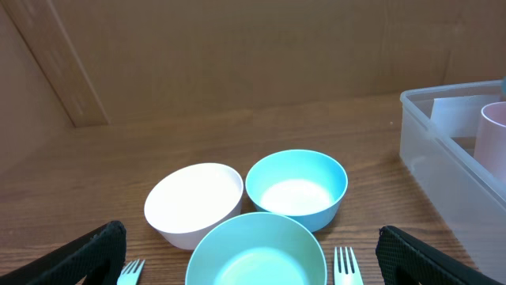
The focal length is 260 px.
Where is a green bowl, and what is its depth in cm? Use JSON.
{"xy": [258, 249], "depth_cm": 27.3}
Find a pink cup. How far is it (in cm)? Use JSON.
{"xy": [491, 137], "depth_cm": 28.4}
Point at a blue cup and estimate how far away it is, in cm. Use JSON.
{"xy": [297, 178], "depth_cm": 37.0}
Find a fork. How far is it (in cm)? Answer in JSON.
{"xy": [130, 272], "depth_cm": 27.0}
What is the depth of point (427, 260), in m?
0.069
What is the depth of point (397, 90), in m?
0.576
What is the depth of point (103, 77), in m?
0.588
